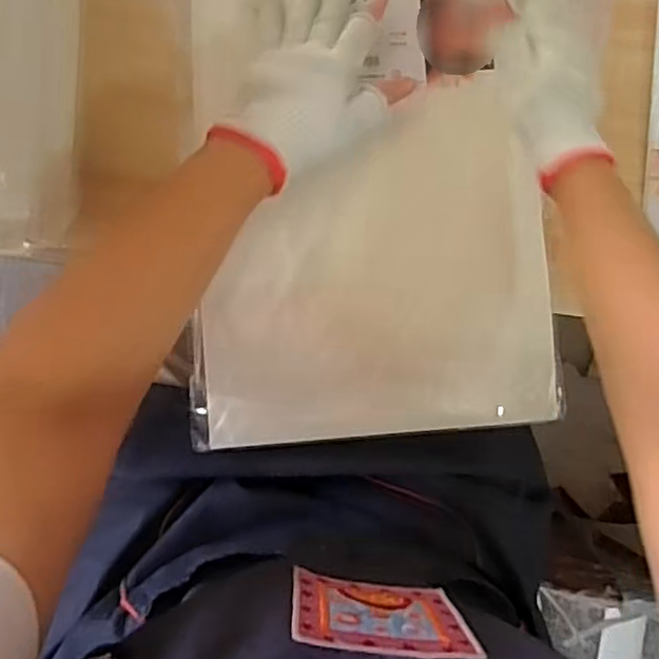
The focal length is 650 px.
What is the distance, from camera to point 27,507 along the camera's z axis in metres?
0.292

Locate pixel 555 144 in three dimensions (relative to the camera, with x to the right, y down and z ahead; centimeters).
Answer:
(14.8, -12.1, 39.7)

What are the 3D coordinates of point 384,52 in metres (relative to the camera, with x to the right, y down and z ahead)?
(0.045, -0.221, 0.487)

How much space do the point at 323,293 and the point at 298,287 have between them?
0.019 meters

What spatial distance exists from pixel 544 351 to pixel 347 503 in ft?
0.639

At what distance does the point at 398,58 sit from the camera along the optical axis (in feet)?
1.595

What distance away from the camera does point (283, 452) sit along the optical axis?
1.752 feet

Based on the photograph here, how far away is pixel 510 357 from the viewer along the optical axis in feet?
1.632

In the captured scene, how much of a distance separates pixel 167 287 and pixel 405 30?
0.921ft

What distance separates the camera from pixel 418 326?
1.641ft

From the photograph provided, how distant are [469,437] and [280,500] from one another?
0.518 ft

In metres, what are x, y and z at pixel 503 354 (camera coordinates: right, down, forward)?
(0.137, 0.016, 0.498)

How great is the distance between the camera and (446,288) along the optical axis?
49.5 cm

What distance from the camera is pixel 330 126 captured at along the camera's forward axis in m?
0.440

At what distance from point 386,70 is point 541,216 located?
168mm

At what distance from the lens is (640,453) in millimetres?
359

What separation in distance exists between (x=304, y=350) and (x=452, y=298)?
11.9 cm

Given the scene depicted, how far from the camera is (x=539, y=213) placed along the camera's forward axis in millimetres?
479
